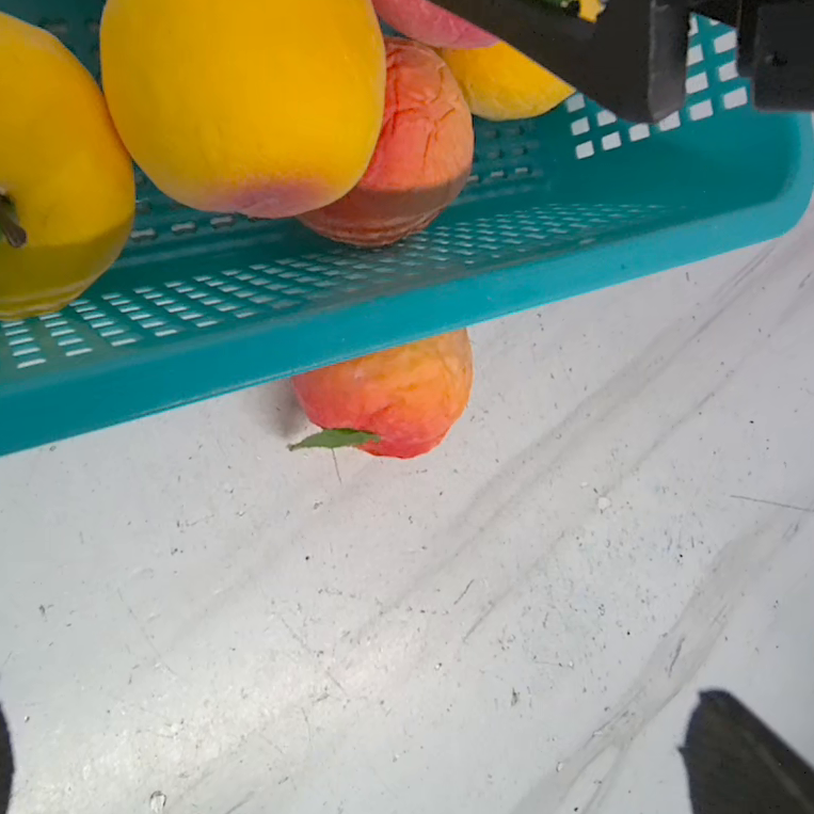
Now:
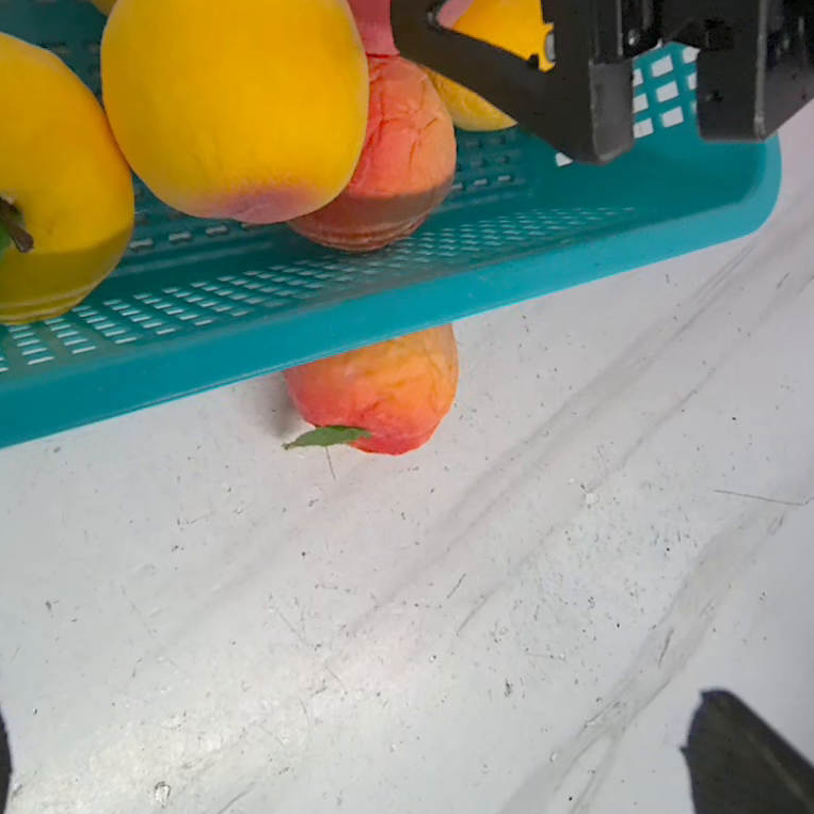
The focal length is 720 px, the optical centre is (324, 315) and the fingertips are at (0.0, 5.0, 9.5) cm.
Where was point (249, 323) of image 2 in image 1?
[256, 326]
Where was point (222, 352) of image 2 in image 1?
[228, 356]
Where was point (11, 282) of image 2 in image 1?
[3, 277]
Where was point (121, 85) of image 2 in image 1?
[121, 68]
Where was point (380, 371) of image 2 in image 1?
[391, 374]
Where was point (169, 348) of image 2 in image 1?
[171, 352]
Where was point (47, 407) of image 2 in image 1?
[41, 413]
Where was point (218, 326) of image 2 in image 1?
[223, 329]
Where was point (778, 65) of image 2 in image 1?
out of view
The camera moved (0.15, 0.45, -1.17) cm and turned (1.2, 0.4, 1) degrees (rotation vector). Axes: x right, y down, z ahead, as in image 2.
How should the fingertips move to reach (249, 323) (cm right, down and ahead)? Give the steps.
Match in image 1: (256, 326)
Lens distortion: small
Corrected for the turn = (256, 326) rotated by (-1.2, -0.4, -1) degrees = (251, 342)
Disparity in y = 342 - 323 = 19 px
Pixels from centre = 342 - 315 = 27 px
Depth = (focal length * move down - pixels from centre * move ahead) / disparity = (720 * 0.45 - 27 * (-1.17)) / 19 = (324 - (-31.59)) / 19 = 355.59 / 19 = 18.7 cm
Right of the camera = (x - centre x) * depth / focal length = (249 - 324) * 18.7 / 720 = -1.9 cm
Down from the camera = (y - centre y) * depth / focal length = (323 - 315) * 18.7 / 720 = 0.2 cm
From the fingertips = (right, down, depth) - fingertips = (-1.9, 0.2, 18.7) - (0.0, 5.0, 9.5) = (-1.9, -4.8, 9.2) cm
Would the fingertips close on that exact spot? no
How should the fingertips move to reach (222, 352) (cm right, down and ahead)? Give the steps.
Match in image 1: (228, 356)
Lens distortion: small
Corrected for the turn = (228, 356) rotated by (-1.2, -0.4, -1) degrees = (224, 373)
Disparity in y = 373 - 352 = 21 px
Pixels from centre = 373 - 315 = 58 px
Depth = (focal length * move down - pixels from centre * move ahead) / disparity = (720 * 0.45 - 58 * (-1.17)) / 21 = (324 - (-67.86)) / 21 = 391.86 / 21 = 18.7 cm
Right of the camera = (x - centre x) * depth / focal length = (222 - 324) * 18.7 / 720 = -2.6 cm
Down from the camera = (y - centre y) * depth / focal length = (352 - 315) * 18.7 / 720 = 1.0 cm
From the fingertips = (right, down, depth) - fingertips = (-2.6, 1.0, 18.7) - (0.0, 5.0, 9.5) = (-2.6, -4.0, 9.2) cm
Would the fingertips close on that exact spot? no
